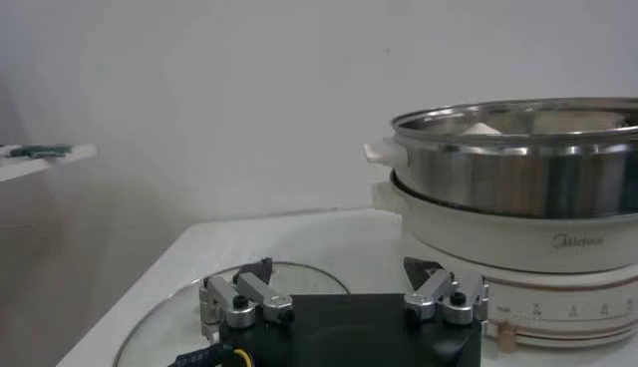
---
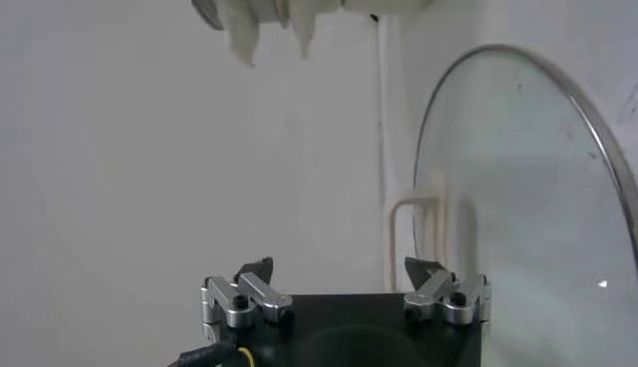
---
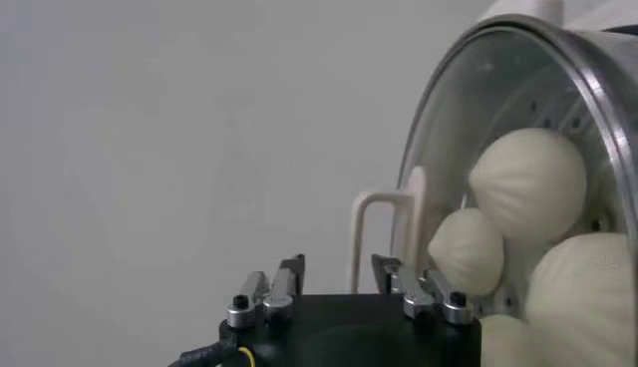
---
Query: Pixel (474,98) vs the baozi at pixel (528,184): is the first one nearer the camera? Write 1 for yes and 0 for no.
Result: 0
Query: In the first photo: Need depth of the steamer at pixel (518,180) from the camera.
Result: Maybe 10.8 inches.
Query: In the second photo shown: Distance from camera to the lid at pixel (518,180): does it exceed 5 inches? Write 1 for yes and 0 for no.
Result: 1
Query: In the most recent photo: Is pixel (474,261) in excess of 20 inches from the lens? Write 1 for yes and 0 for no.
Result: 0
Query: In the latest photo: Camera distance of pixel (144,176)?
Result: Around 20.1 inches.
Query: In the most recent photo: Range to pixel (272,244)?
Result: Roughly 20.4 inches from the viewpoint.
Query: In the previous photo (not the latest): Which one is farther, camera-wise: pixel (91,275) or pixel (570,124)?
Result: pixel (91,275)
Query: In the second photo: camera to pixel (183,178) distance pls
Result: Roughly 23.9 inches.
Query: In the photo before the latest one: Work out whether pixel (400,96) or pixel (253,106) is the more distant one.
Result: It would be pixel (253,106).
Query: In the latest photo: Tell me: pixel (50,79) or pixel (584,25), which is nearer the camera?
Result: I'd say pixel (584,25).
